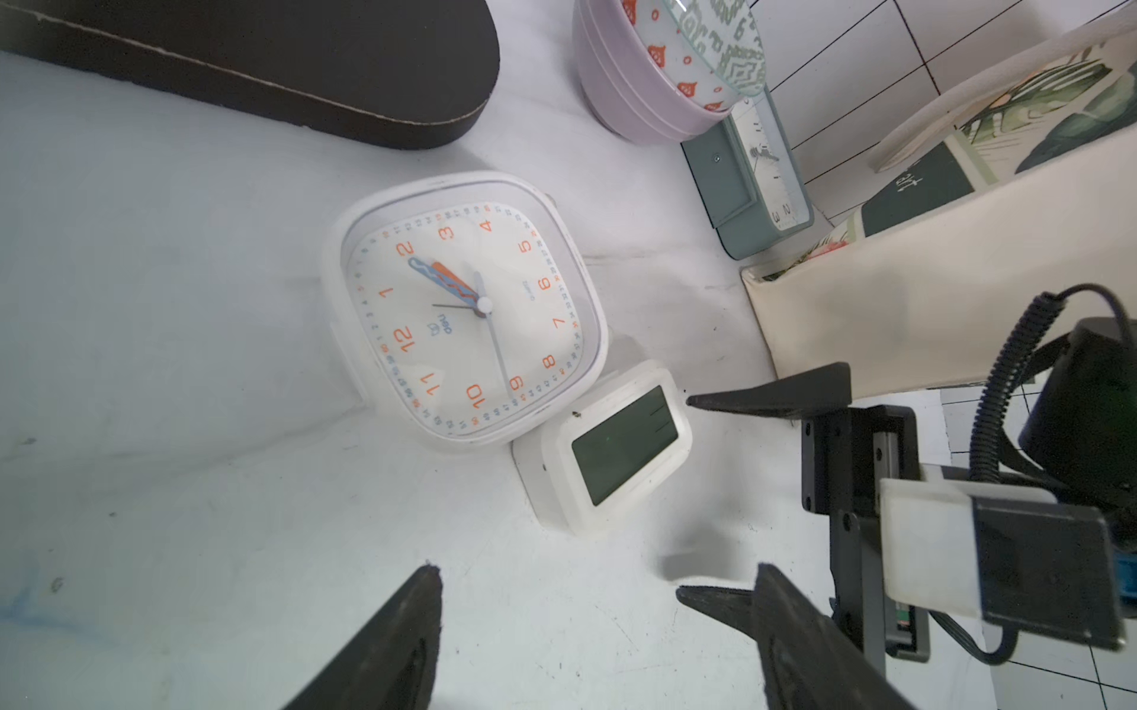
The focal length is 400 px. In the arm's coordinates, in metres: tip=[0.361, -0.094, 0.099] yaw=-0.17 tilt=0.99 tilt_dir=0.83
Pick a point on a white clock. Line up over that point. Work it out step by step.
White clock: at (471, 331)
Spot straight below the gripper: (454, 547)
Gap right in the image: about -0.014 m (as if seen from straight overhead; perspective puts the point's pixel right of the landing spot)
Gap up in the image: about 0.071 m
Image right, in the arm's axes = (cos(yaw), sin(yaw)) = (cos(-0.17), sin(-0.17)) = (0.986, -0.169)
Image up, in the arm's axes = (-sin(yaw), cos(yaw)) = (0.169, 0.986)
Move = gap right * image right + gap up * image up = -0.014 * (0.986, -0.169) + 0.071 * (0.169, 0.986) = (-0.002, 0.072) m
Goal = tip + move = (0.361, -0.094) + (-0.002, 0.072) = (0.359, -0.022) m
Distance to move = sqrt((-0.002)^2 + 0.072^2) = 0.072 m
Lined up to begin with (within 0.02 m)? 0.072 >= 0.02, so no
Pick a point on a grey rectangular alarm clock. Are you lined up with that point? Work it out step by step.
Grey rectangular alarm clock: at (740, 158)
Spot straight below the gripper: (454, 547)
Gap right in the image: about 0.174 m
Gap up in the image: about 0.241 m
Image right, in the arm's axes = (cos(yaw), sin(yaw)) = (cos(-0.17), sin(-0.17)) = (0.986, -0.169)
Image up, in the arm's axes = (-sin(yaw), cos(yaw)) = (0.169, 0.986)
Move = gap right * image right + gap up * image up = 0.174 * (0.986, -0.169) + 0.241 * (0.169, 0.986) = (0.212, 0.208) m
Goal = tip + move = (0.361, -0.094) + (0.212, 0.208) = (0.573, 0.114) m
Distance to move = sqrt(0.212^2 + 0.208^2) = 0.297 m
Lined up (within 0.02 m)? 0.297 >= 0.02, so no
